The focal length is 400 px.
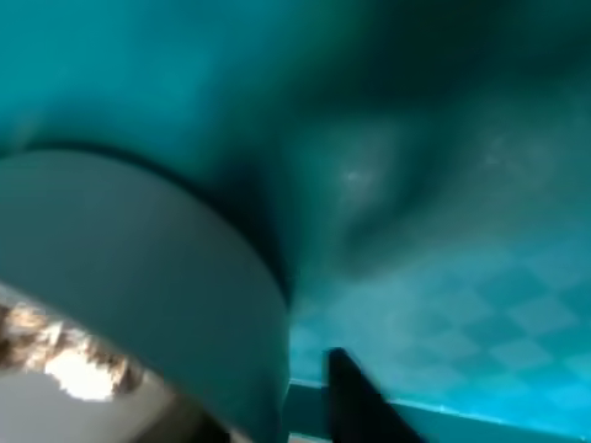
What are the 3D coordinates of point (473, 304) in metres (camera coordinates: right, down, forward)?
(0.043, 0.020, 0.098)

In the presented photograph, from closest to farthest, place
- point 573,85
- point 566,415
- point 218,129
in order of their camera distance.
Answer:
point 573,85 → point 218,129 → point 566,415

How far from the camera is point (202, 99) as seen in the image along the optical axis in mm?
79

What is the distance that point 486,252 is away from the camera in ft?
0.29

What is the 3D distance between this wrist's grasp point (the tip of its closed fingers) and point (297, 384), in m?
0.06

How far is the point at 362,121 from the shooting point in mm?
74

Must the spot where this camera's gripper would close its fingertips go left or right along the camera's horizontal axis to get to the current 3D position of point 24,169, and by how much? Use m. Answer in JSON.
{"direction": "left", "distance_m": 0.051}

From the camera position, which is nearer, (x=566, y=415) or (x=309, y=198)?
(x=309, y=198)

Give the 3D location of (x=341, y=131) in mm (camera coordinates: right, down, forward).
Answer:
(9, -17, 76)

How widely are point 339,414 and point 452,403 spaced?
7.7 centimetres

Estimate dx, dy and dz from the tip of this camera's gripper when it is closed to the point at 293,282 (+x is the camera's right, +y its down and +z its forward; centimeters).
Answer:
(0.3, -1.7, 1.5)

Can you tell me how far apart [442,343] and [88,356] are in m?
0.10

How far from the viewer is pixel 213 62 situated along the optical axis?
74mm

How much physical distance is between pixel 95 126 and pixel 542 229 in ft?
0.32

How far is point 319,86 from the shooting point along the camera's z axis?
2.83 inches

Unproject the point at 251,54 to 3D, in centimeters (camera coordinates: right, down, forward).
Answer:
(-0.8, -3.0, 7.1)

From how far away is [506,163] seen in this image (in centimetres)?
7.3

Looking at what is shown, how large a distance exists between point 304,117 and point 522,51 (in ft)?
0.12

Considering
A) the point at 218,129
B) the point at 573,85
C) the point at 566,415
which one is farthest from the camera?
the point at 566,415

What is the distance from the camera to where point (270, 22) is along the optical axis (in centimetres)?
6.7

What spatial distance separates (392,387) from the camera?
0.13m

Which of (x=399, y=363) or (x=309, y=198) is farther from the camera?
(x=399, y=363)

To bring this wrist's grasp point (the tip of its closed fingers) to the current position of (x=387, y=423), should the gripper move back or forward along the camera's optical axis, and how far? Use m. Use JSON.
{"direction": "back", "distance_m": 0.035}

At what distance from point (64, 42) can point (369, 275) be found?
0.278 feet

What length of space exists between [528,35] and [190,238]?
2.59 inches

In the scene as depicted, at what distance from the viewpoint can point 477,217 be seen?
8.2 centimetres
